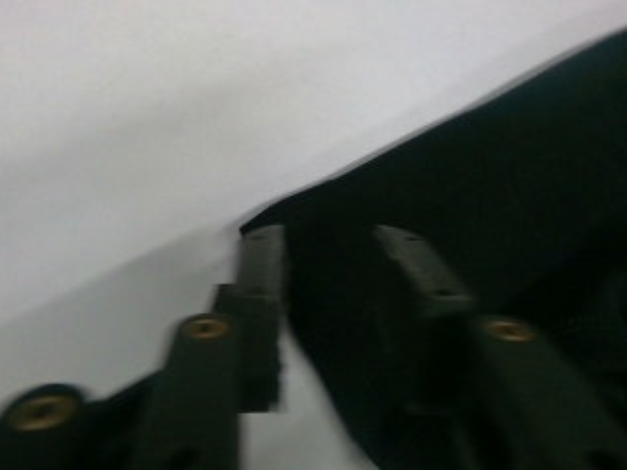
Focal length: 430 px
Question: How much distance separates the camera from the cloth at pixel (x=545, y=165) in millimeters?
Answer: 175 mm.

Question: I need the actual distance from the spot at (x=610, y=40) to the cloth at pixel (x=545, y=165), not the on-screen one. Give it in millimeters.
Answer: ~87 mm

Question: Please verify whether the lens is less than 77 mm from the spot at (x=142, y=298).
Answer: No.

